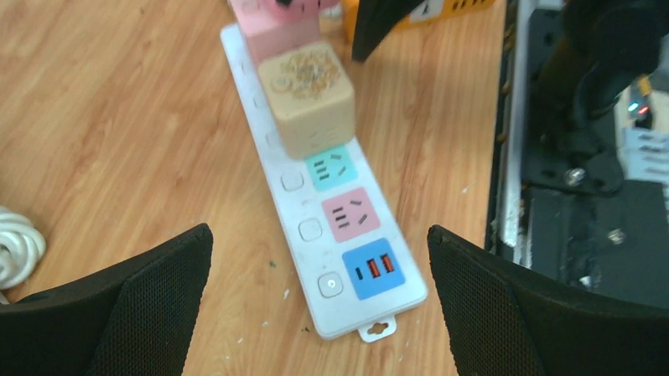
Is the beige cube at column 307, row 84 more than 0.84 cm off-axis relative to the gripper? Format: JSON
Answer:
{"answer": true}
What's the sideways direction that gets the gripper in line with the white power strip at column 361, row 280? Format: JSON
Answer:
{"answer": "right"}
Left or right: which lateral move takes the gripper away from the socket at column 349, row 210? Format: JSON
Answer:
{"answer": "left"}
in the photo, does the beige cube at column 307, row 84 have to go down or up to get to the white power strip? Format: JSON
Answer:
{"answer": "down"}
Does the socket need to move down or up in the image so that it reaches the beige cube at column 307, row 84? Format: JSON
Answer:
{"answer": "up"}
